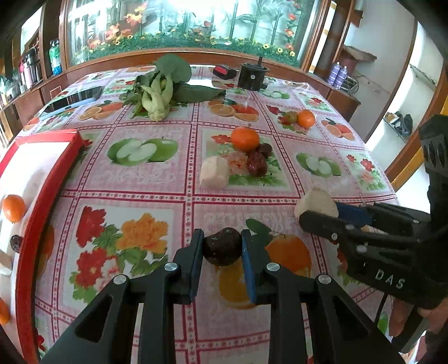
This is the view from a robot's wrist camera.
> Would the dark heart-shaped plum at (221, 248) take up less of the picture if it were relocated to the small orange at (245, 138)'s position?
Yes
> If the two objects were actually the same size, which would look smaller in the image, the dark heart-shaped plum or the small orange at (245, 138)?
The small orange
